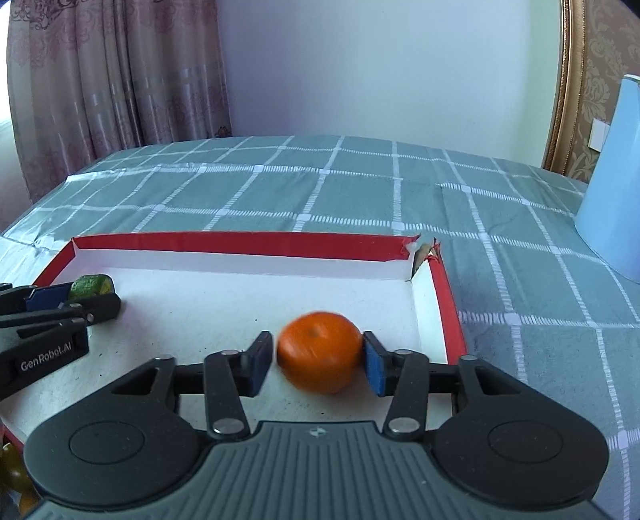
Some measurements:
Along the viewing direction, how far away is the spot at pixel [180, 71], in cm? Tell me briefly. Estimated at 92.1 cm.
If you measured from the camera, how much farther would the spot at pixel [77, 391] be than the spot at pixel [498, 375], in cm? Tell me briefly. Estimated 7.1 cm.
Is the spot at pixel [95, 85] farther from the camera than the spot at pixel [341, 209], or is it the other way around? Tell me briefly. The spot at pixel [95, 85] is deeper.
What depth does the camera see the spot at pixel [492, 123] at, in cm? Tell me briefly. I'd say 75.8 cm.
In this picture, how far from the camera is the spot at pixel [541, 260], in cm? Tell me briefly. Roughly 23.9 cm.
If you measured straight from the spot at pixel [180, 71] to the spot at pixel [95, 85] with a ruler, what would you get, in cm? Tell me briefly. Around 42.5 cm.
